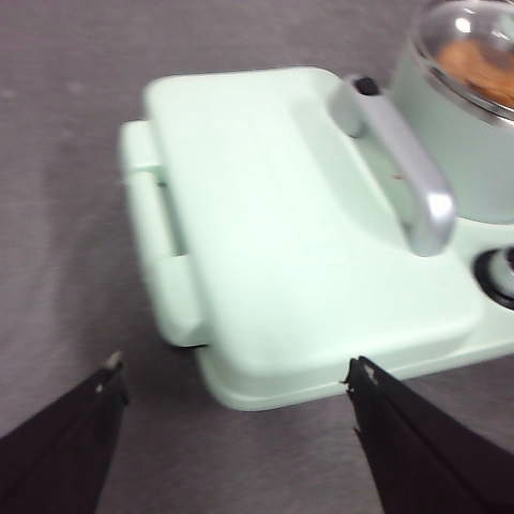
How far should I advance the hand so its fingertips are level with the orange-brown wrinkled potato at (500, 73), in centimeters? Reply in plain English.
Approx. 27.8 cm.
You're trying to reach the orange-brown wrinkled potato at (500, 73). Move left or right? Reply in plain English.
Easy: right.
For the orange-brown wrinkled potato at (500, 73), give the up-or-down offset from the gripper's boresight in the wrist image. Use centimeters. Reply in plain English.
7.2 cm up.
